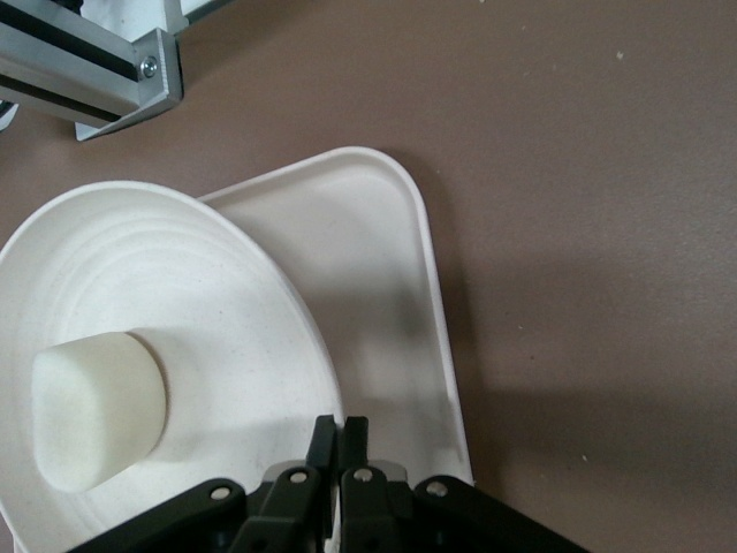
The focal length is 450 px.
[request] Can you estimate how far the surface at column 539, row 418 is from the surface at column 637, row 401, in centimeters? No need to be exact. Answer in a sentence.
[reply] The surface at column 637, row 401 and the surface at column 539, row 418 sit about 3 cm from each other.
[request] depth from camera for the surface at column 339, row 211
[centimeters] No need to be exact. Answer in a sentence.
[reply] Measured from the camera, the surface at column 339, row 211 is 19 cm away.
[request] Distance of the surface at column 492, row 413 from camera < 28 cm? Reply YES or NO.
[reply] YES
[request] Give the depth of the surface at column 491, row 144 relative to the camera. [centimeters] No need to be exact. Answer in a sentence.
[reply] The surface at column 491, row 144 lies at roughly 17 cm from the camera.
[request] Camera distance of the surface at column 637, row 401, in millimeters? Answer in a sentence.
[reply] The estimated depth of the surface at column 637, row 401 from the camera is 149 mm.
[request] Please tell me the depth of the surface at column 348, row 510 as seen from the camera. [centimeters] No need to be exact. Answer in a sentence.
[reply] The range from the camera to the surface at column 348, row 510 is 10 cm.
